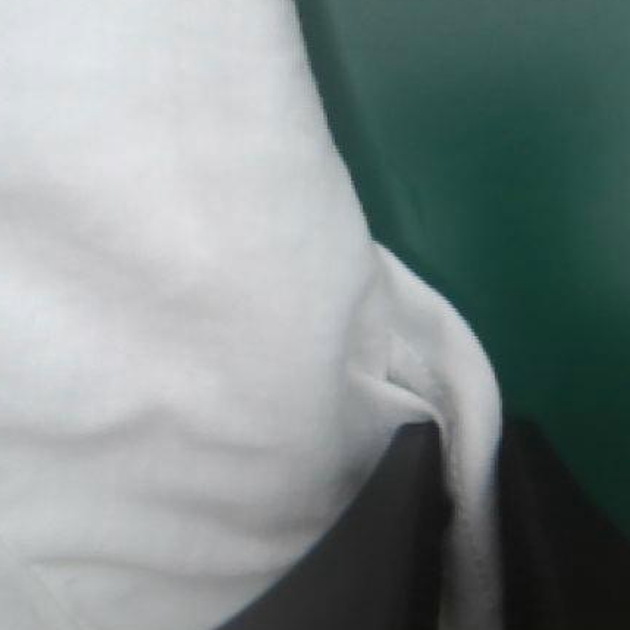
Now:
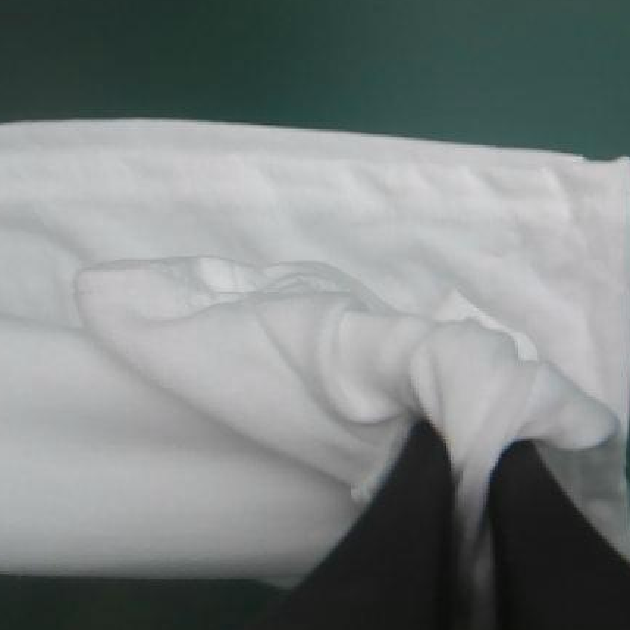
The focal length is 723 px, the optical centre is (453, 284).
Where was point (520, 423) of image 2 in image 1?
moved
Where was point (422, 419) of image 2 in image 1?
moved
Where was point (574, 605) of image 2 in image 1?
on the gripper
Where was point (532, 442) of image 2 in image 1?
on the gripper
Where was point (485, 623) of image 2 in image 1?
on the gripper
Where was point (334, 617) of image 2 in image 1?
on the gripper
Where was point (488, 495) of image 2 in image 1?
on the gripper
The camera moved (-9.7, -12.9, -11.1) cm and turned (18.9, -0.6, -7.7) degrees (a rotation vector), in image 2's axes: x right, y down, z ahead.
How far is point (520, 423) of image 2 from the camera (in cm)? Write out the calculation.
Match in image 1: it moved, so can't triangulate
Depth by eye ≈ 10.9 cm
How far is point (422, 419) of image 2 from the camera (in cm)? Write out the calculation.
Match in image 1: it moved, so can't triangulate
Depth by eye ≈ 11.9 cm
